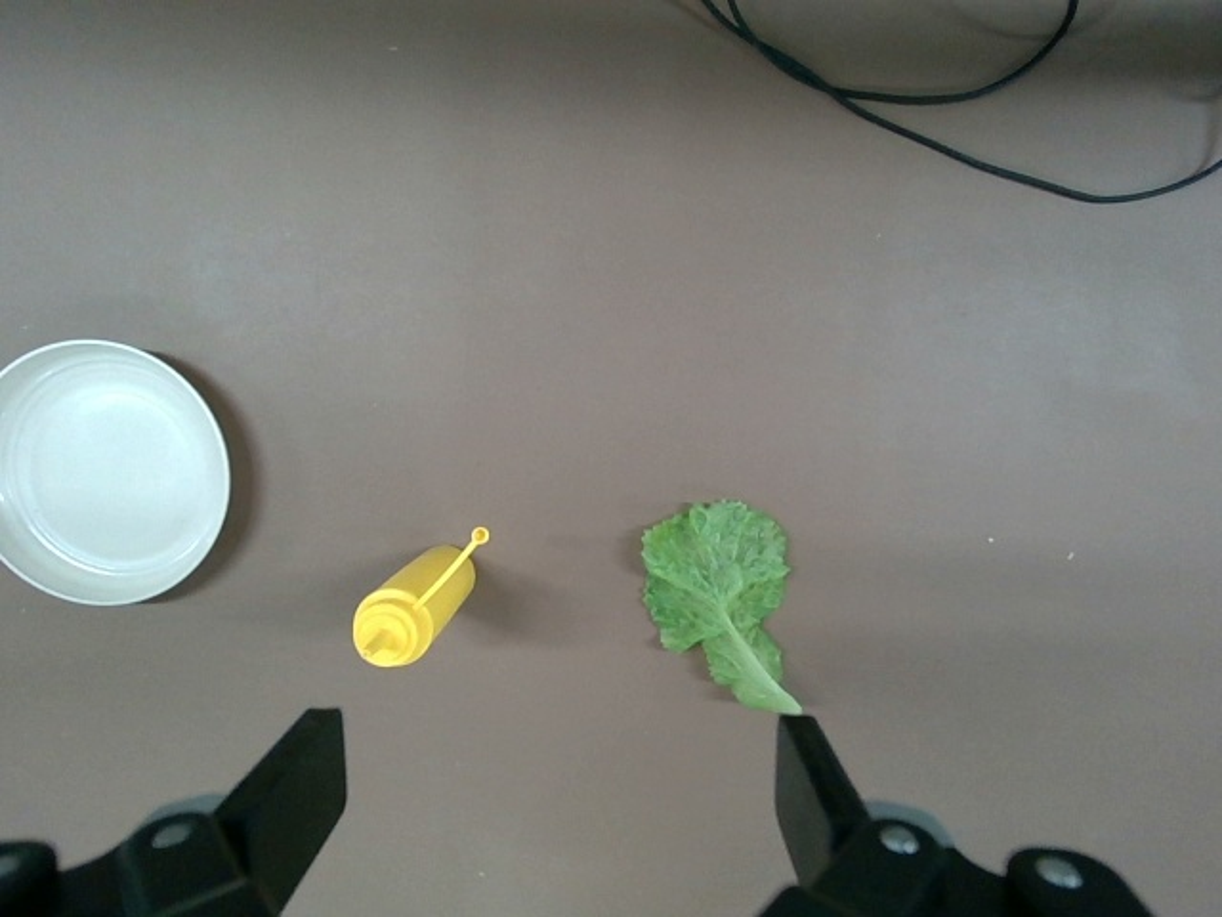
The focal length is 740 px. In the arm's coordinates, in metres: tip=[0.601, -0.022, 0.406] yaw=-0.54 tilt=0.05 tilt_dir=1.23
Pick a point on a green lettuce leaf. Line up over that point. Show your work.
Green lettuce leaf: at (715, 558)
Where the gripper would land: (602, 504)
Error right in the picture ≈ 0.084 m
Error up in the picture ≈ -0.039 m
Picture right, in the arm's axes = (cos(yaw), sin(yaw)) = (cos(-0.54), sin(-0.54)) = (0.858, -0.514)
Picture up, in the arm's axes = (-sin(yaw), cos(yaw)) = (0.514, 0.858)
Move = error right × picture right + error up × picture up = 0.084 × (0.858, -0.514) + (-0.039) × (0.514, 0.858) = (0.052, -0.077) m
New position = tip + move = (0.601, -0.022) + (0.052, -0.077) = (0.653, -0.099) m
Distance to move = √(0.052² + (-0.077)²) = 0.093 m
Lined up to begin with (within 0.02 m)? 0.093 ≥ 0.02, so no
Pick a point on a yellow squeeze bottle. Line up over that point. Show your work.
Yellow squeeze bottle: at (401, 619)
Where the gripper would land: (602, 504)
Error right in the picture ≈ -0.113 m
Error up in the picture ≈ -0.047 m
Picture right, in the arm's axes = (cos(yaw), sin(yaw)) = (cos(-0.54), sin(-0.54)) = (0.858, -0.514)
Picture up, in the arm's axes = (-sin(yaw), cos(yaw)) = (0.514, 0.858)
Move = error right × picture right + error up × picture up = -0.113 × (0.858, -0.514) + (-0.047) × (0.514, 0.858) = (-0.121, 0.018) m
New position = tip + move = (0.601, -0.022) + (-0.121, 0.018) = (0.480, -0.004) m
Distance to move = √((-0.121)² + 0.018²) = 0.122 m
Lined up to begin with (within 0.02 m)? 0.122 ≥ 0.02, so no
